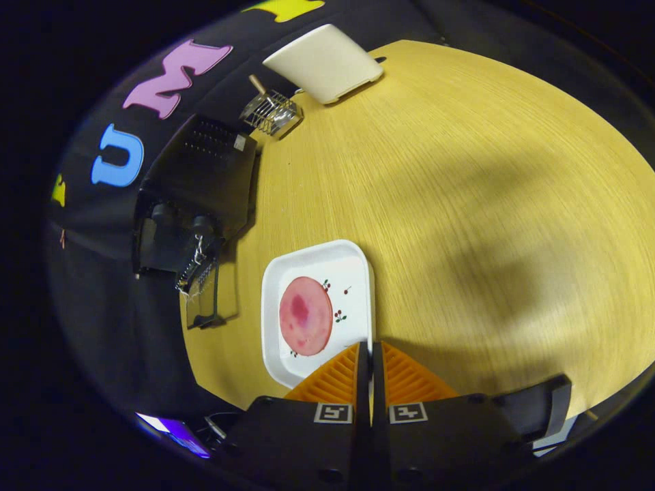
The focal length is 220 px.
* **pixel <420, 297> depth estimate:** 15.6 cm.
* **the white square plate at <314, 263> camera range:** 22.7 cm.
* **pixel <510, 314> or pixel <353, 151> nearer camera:** Pixel <510, 314>.
* **true distance pixel <413, 286> to the white square plate at <314, 263>:** 10.4 cm.
* **measured depth of pixel <413, 286>:** 16.2 cm.
